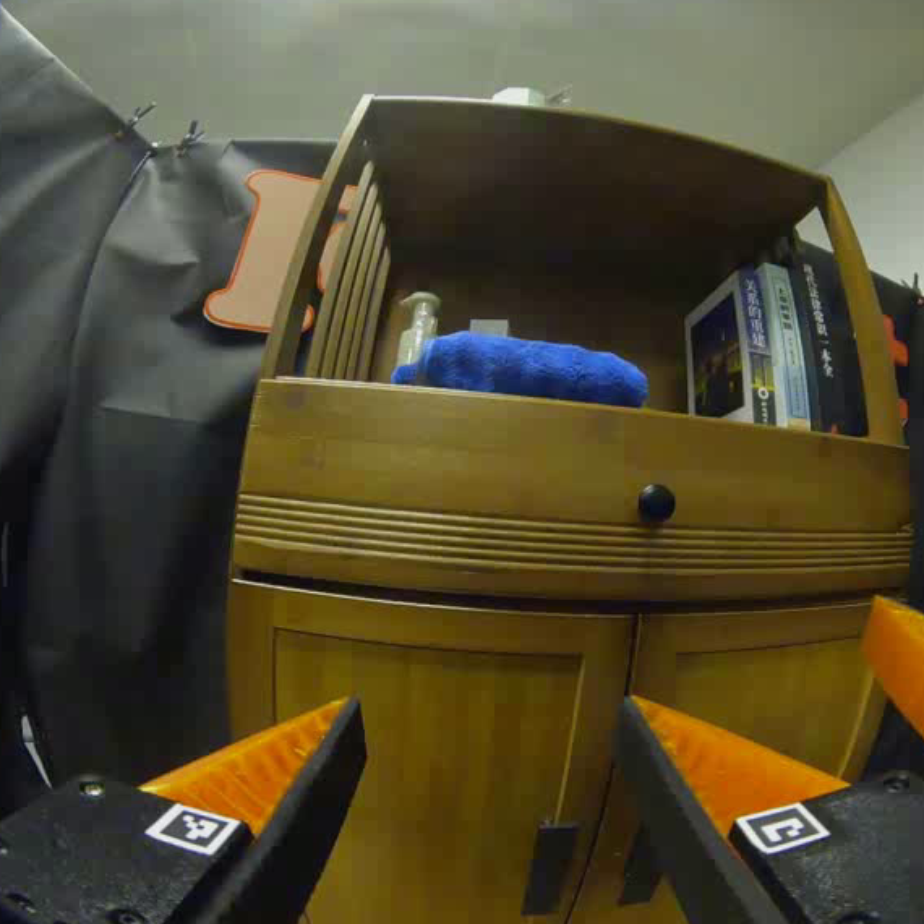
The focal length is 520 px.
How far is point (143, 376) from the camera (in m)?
0.631
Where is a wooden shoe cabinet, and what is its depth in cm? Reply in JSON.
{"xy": [576, 498], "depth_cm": 33.6}
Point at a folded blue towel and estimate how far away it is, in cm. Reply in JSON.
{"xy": [527, 368], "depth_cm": 38.3}
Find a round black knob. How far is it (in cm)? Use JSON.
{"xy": [655, 503], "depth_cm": 32.6}
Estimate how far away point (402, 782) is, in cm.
29.0
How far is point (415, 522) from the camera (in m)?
0.323
